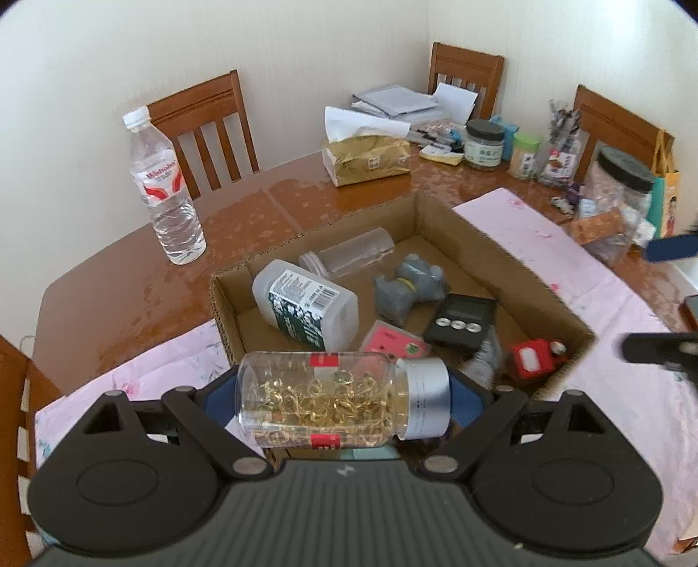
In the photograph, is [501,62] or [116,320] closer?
[116,320]

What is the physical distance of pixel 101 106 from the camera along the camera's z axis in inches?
27.34

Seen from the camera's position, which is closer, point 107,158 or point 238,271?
point 238,271

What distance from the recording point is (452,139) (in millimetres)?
562

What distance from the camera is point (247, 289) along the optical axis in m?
0.311

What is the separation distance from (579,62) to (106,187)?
5.541 feet

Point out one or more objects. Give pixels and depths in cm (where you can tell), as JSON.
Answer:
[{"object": "clear capsule bottle", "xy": [323, 404]}, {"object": "grey toy", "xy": [408, 286], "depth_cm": 28.5}]

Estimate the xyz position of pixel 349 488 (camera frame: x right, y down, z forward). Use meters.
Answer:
(0.001, 0.037, 0.053)

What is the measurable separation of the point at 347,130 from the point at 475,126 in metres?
0.223

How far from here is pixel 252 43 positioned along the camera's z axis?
2.793ft

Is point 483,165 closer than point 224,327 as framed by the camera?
No

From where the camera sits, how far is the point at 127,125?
0.898 feet

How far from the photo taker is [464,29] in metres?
0.967

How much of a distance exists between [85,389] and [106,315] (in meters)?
0.119

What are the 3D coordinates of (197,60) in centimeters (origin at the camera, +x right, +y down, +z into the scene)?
(-49.2, -77.3, 79.3)

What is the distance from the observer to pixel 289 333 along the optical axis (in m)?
0.286

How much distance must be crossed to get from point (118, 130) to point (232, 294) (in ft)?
3.178

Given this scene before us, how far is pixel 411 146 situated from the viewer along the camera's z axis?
58.9cm
